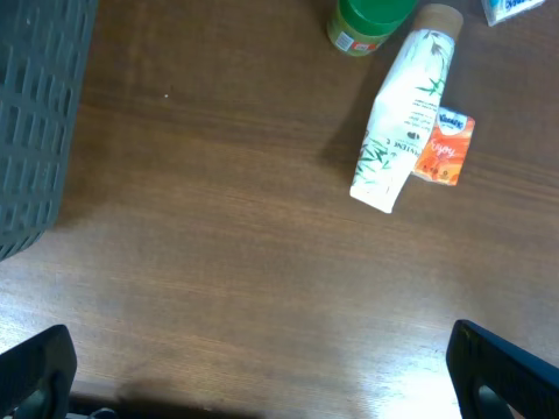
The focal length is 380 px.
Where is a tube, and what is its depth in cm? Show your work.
Position in the image: (407, 103)
Opposite edges: (377, 96), (436, 115)
Size in the image = √((436 − 377)² + (115 − 96)²) = 62 px
Physical size ≈ 6.3 cm
Distance from the camera = focal length × physical size / size in the image = 380 × 6.3 / 62 = 38.6 cm
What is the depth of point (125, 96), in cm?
41.0
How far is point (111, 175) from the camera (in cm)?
41.3
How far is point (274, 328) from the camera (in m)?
0.43
